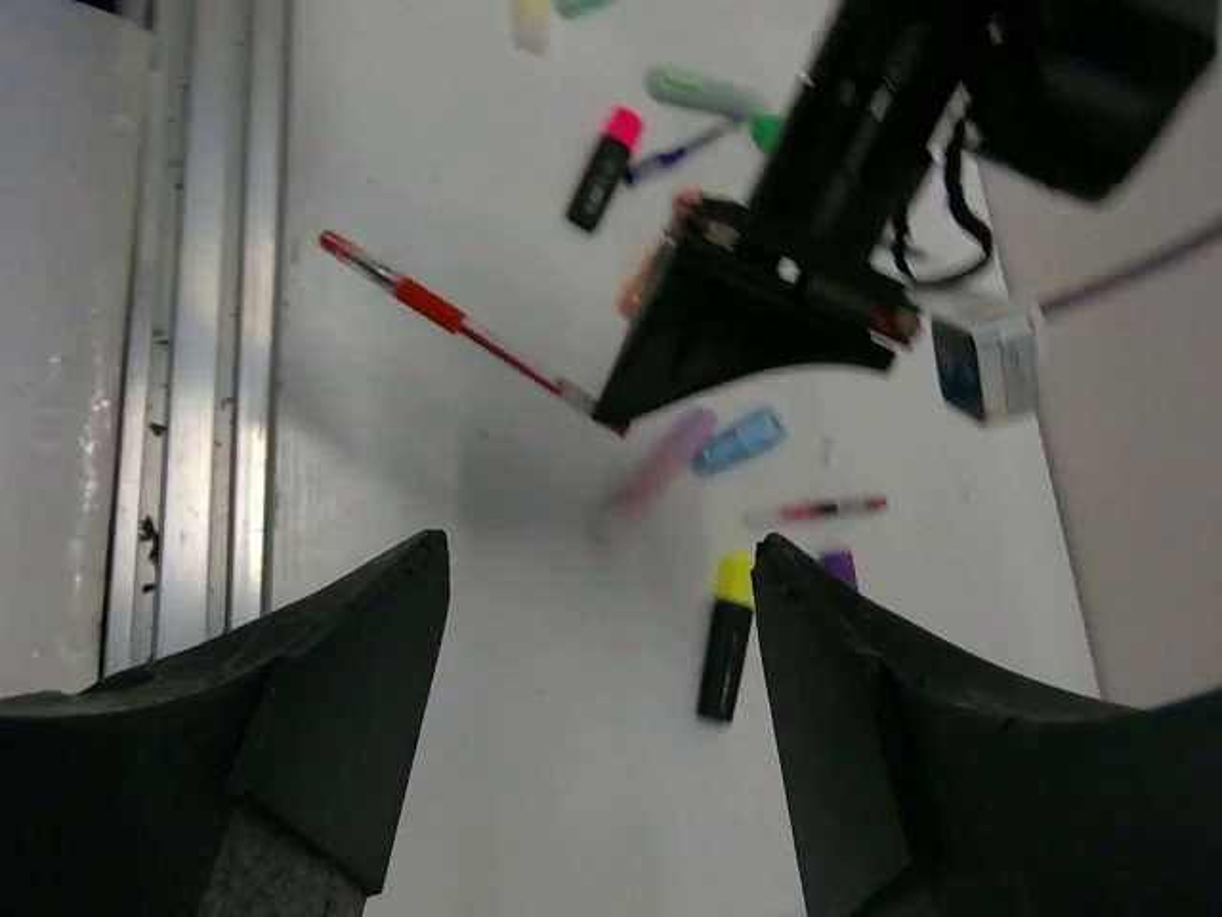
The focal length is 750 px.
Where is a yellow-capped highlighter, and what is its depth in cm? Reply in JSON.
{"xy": [732, 593], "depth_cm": 47.2}
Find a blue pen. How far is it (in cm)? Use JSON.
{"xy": [659, 161], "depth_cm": 55.5}
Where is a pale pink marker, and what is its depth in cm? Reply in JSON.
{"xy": [638, 495], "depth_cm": 46.6}
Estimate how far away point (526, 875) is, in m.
0.374
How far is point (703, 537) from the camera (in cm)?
48.7
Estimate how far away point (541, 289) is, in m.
0.473
